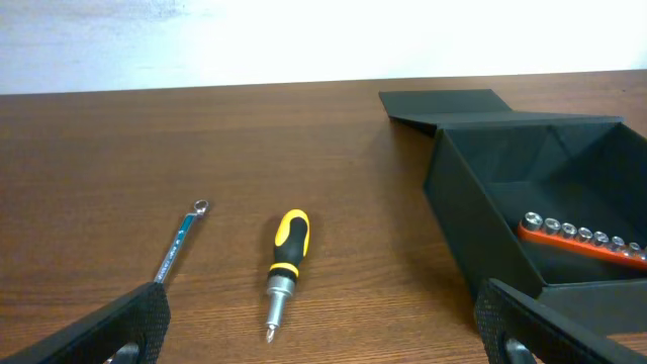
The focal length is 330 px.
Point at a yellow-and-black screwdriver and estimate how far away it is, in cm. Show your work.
Location: (293, 234)
Endpoints: (275, 331), (297, 209)
Apparent span = √((297 − 275)² + (331 − 209)²) = 124 px
Real span ≈ 10.7 cm
Distance from the camera = focal length × real span / apparent span = 330 × 10.7 / 124 = 28.5 cm
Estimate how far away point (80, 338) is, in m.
0.063
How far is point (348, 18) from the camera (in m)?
0.530
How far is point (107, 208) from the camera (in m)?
0.348
